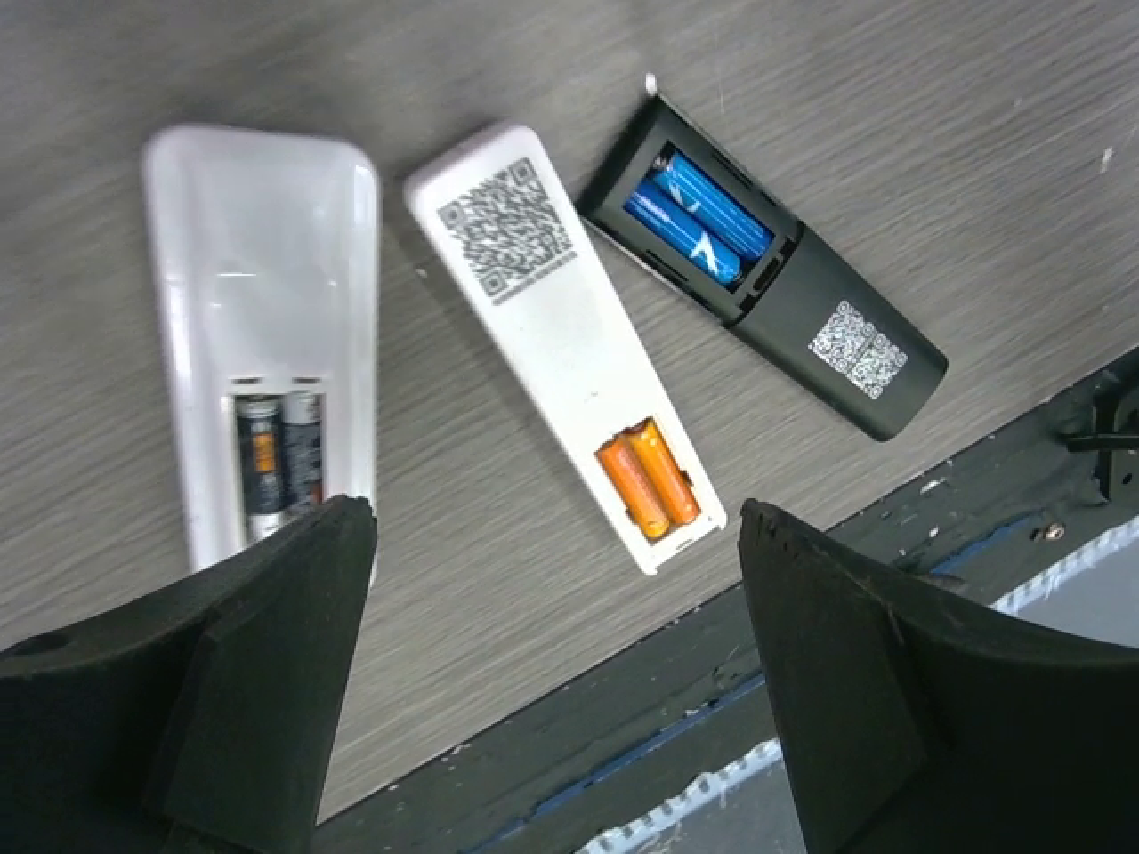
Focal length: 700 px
Shifting my gaze from the black remote at (837,328) to the wide white remote at (258,267) in this shot, do my eyes move right or left? -> left
A box must be placed so both the black remote at (837,328) and the slim white remote at (536,287) are to its right in the image. Which one should it sit just beside, the slim white remote at (536,287) or the black remote at (837,328)? -> the slim white remote
Would a robot that believes the slim white remote at (536,287) is further right than the wide white remote at (258,267) in this view be mistaken? -> no
